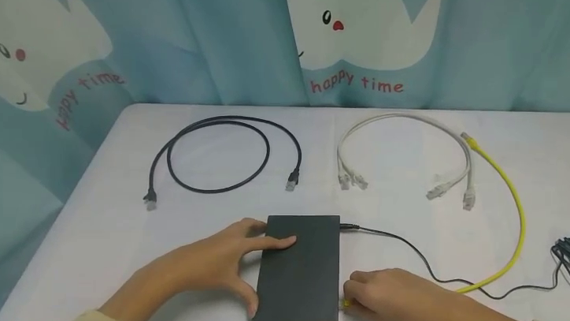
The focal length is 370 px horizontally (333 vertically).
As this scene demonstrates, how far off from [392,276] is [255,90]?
0.44 meters

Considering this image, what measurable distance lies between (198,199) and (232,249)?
0.538 feet

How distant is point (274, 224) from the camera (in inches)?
19.91

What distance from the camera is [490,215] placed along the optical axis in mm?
483

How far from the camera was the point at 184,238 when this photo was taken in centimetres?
54.6

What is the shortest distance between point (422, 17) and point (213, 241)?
0.43 metres

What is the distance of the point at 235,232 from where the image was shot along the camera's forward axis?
18.14 inches

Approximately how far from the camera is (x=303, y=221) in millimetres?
498

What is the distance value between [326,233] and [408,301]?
165 millimetres

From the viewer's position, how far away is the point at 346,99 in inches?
26.91

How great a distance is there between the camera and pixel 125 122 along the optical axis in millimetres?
719

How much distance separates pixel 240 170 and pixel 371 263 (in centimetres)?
25.8

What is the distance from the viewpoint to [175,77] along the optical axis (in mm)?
692

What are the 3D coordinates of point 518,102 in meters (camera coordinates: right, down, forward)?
(0.422, -0.119, 0.620)

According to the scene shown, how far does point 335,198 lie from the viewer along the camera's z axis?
1.801 ft

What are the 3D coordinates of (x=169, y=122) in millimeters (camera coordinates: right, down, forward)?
(-195, -70, 704)

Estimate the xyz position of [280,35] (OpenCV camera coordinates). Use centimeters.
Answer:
(-0.3, -19.8, 55.9)
